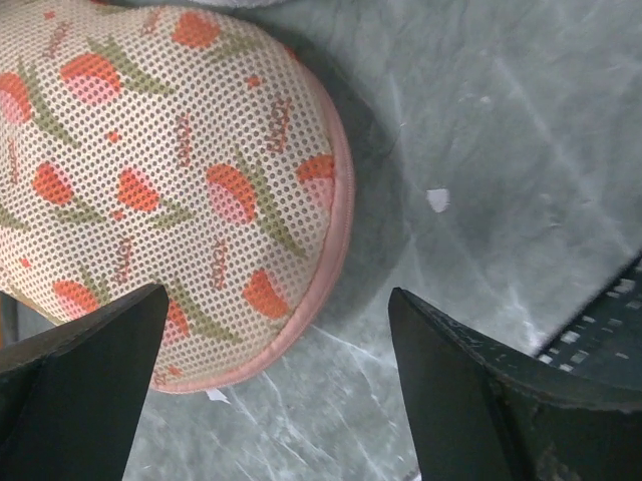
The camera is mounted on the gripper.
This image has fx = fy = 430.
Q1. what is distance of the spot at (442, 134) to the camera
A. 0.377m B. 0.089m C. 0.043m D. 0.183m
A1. D

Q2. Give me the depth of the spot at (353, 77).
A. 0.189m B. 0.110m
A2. A

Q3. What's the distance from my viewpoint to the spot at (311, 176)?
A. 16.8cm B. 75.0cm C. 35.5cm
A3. A

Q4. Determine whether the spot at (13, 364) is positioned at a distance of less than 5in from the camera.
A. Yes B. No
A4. A

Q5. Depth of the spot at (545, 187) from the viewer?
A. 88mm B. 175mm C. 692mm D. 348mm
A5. B

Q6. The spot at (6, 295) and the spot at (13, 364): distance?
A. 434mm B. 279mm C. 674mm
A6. B

